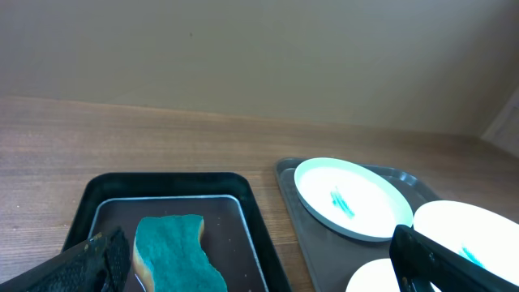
**quick check: the back plate near x=349, y=197 left or right of the tool tip
(1) right
(2) left**
(1)

**Along the line the hand is pointing, how far ahead of the fingertips does the brown tray near x=325, y=251 lie?
(1) 6.5 inches
(2) 12.7 inches**
(1)

**Moving forward 3.9 inches along where it's aimed, does the hand stay short of the small black tray near x=92, y=199?
(1) No
(2) Yes**
(2)

**Moving forward 20 inches along where it's aimed, does the hand stay short of the back plate near x=349, y=197?
(1) Yes
(2) No**
(2)

